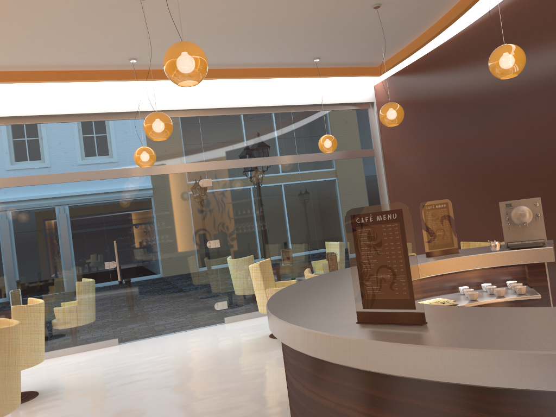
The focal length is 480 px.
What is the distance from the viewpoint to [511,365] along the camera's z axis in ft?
4.00

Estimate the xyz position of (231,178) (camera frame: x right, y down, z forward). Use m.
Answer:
(-0.77, -0.50, 7.98)

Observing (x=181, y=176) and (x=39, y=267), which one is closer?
(x=39, y=267)

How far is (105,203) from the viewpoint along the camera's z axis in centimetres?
728

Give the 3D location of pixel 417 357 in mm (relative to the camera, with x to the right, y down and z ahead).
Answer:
(397, 425, 1372)

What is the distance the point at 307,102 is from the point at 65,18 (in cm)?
429

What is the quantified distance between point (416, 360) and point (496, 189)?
556 centimetres

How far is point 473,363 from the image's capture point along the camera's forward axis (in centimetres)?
127

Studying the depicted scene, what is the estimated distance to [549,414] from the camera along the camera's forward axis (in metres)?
1.22

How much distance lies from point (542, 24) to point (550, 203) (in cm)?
194

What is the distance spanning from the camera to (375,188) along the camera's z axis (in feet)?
29.1

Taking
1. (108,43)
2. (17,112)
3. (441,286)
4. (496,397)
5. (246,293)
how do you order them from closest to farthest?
(496,397)
(441,286)
(108,43)
(17,112)
(246,293)

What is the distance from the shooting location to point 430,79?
24.3 feet

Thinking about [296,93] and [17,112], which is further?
[296,93]

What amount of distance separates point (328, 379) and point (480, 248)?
2.46m

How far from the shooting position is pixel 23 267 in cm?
685

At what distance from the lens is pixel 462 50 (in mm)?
6649

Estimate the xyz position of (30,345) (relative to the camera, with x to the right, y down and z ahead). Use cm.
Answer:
(-256, 141, 498)

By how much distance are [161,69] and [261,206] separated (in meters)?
2.67

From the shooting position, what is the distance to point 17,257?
684cm

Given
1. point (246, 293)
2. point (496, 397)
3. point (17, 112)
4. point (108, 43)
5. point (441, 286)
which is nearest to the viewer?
point (496, 397)

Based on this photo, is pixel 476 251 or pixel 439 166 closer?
pixel 476 251

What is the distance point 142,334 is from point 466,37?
20.7ft
